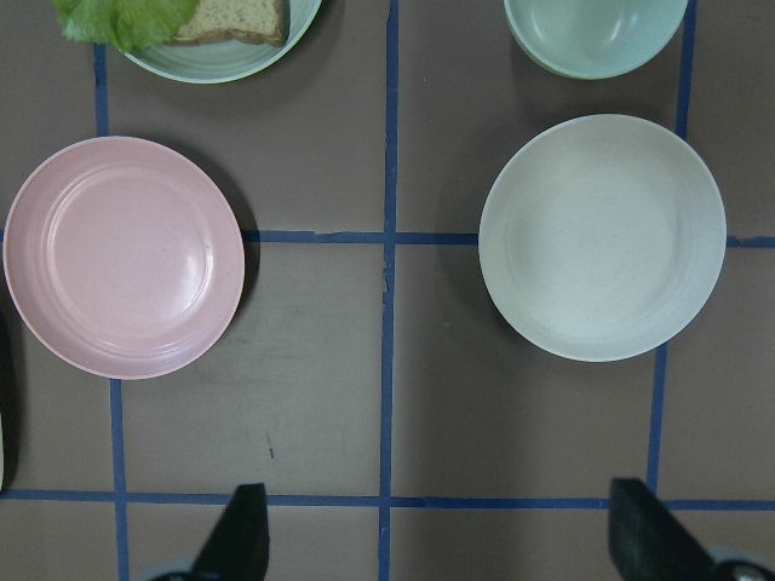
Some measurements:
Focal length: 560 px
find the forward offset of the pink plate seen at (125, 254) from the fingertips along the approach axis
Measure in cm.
~33.2 centimetres

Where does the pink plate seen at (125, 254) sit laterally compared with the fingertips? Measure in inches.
9.6 inches to the left

